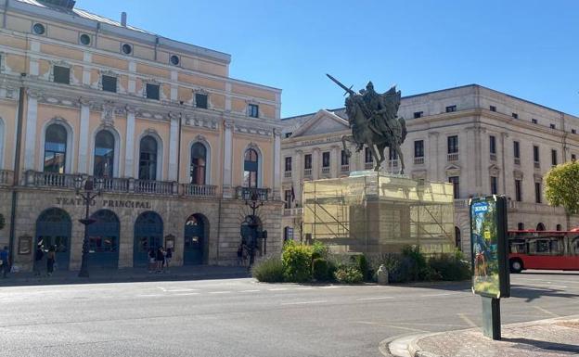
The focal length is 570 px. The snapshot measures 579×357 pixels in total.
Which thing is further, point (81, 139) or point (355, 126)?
point (81, 139)

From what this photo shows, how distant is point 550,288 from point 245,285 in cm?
1183

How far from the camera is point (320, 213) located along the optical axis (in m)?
27.5

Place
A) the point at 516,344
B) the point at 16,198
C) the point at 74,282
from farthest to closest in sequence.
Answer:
the point at 16,198 → the point at 74,282 → the point at 516,344

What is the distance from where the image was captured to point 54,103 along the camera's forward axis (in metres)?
34.6

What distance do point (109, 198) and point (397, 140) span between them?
18825 millimetres

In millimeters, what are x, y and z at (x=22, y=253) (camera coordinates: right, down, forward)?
(-15028, 4234, 32375)

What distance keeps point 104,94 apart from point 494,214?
103 ft

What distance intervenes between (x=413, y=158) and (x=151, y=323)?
5000cm

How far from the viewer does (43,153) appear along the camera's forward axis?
112ft

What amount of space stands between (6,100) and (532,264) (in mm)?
34750

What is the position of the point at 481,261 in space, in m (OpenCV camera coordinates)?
(3.24, 1.41, 9.71)

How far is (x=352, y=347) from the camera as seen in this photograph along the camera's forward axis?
9.09m

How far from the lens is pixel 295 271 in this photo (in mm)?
23578

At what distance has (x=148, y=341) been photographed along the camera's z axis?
904 cm

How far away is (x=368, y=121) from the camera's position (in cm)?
2562

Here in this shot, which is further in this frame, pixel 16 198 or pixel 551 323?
pixel 16 198

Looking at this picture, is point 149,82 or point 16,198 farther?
point 149,82

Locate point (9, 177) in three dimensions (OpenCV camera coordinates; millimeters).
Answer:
(-15896, -53, 32656)

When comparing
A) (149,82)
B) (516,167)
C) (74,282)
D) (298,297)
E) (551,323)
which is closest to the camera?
(551,323)

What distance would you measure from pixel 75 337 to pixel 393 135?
1925 cm

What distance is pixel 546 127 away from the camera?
6091 cm

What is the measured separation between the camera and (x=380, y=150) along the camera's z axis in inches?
1051
